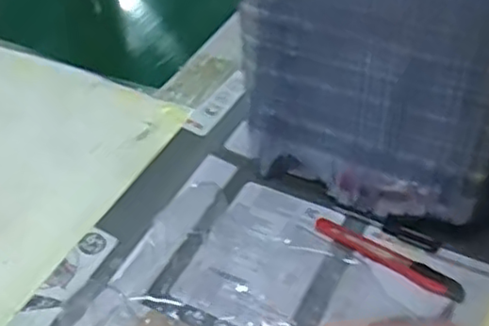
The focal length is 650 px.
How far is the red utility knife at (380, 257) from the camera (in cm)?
49.3
